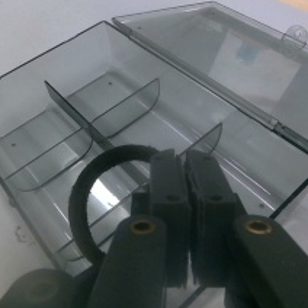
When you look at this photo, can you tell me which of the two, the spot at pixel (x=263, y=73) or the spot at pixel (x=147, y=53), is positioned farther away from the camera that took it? spot at pixel (x=263, y=73)
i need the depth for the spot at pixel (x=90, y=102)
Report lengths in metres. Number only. 0.246
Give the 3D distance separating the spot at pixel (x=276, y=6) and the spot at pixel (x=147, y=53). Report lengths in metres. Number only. 0.162
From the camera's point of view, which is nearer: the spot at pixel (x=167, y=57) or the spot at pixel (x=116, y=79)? spot at pixel (x=167, y=57)
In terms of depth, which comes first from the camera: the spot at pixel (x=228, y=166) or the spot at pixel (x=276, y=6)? spot at pixel (x=228, y=166)
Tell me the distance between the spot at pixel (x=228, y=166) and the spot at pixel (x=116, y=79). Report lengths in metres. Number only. 0.119
